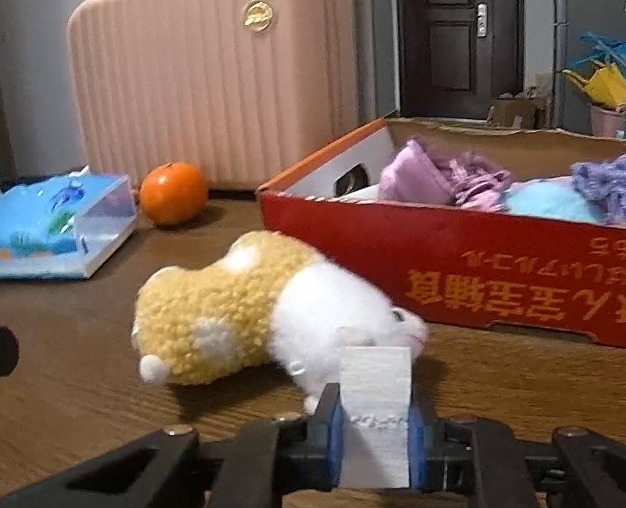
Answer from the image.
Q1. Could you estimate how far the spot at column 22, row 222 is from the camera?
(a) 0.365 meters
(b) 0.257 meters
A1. a

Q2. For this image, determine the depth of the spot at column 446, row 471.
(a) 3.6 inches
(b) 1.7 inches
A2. a

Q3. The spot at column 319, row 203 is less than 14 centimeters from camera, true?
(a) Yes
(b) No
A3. b

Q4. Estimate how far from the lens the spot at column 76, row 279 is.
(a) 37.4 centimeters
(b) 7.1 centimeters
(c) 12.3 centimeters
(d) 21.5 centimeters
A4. a

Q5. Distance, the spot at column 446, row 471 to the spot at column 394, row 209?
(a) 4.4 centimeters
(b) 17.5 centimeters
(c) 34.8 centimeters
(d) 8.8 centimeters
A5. b

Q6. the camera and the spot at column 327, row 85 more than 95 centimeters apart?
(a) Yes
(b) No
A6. b

